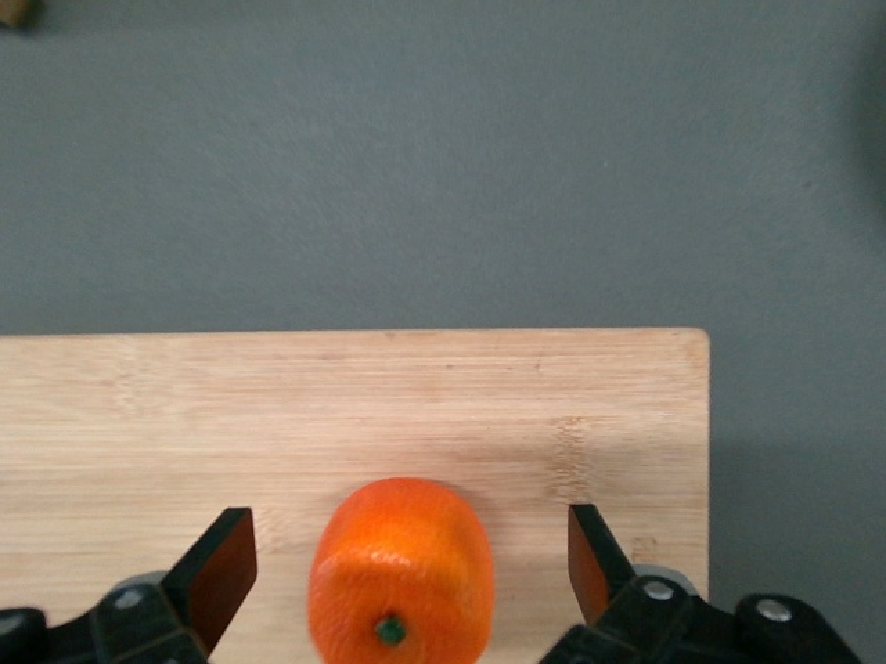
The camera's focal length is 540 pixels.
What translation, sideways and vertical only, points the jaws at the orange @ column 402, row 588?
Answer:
0.003 m to the left, 0.014 m down
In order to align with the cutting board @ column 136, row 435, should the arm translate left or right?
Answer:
left
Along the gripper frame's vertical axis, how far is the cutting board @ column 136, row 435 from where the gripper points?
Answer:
0.016 m up
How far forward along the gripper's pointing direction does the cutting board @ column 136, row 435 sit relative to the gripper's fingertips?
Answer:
0.060 m
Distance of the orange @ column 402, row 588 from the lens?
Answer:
0.163 m
